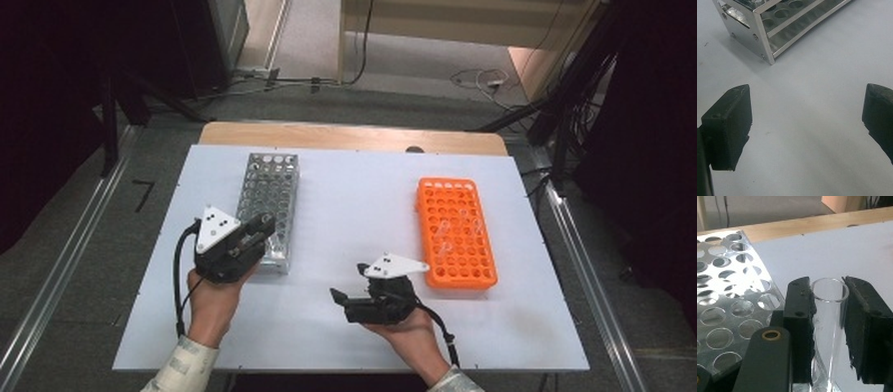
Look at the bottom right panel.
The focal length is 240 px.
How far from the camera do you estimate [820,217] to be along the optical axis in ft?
1.852

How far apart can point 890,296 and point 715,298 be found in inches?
9.60

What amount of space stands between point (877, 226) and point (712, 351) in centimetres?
44.2

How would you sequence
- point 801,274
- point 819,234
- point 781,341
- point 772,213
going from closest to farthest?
point 781,341, point 801,274, point 819,234, point 772,213

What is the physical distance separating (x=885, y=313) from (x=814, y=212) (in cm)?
212.5

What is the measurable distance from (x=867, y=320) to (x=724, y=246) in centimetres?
22.6

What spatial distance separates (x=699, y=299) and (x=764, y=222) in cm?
176.6

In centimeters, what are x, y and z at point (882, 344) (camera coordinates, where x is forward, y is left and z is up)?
(8.1, -3.0, -1.7)

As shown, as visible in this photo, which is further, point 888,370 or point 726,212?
point 726,212

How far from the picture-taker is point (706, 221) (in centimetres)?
157.8

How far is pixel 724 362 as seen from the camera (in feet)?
0.543

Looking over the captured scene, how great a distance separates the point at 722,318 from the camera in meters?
0.194

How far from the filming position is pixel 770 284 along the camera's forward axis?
0.755 ft

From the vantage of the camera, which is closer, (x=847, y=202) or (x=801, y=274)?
(x=801, y=274)

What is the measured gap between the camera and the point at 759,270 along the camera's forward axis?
0.246m

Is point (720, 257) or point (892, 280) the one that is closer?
point (720, 257)

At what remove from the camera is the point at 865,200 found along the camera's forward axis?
5.765ft

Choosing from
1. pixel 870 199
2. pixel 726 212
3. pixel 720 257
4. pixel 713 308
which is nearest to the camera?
pixel 713 308

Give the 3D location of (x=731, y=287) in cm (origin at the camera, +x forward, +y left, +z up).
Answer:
(22.3, 5.8, 0.6)

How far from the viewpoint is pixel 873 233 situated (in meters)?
0.479

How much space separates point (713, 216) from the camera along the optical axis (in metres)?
1.609

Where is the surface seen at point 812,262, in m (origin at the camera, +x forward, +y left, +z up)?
(0.390, -0.029, 0.050)

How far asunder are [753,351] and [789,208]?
2162 millimetres
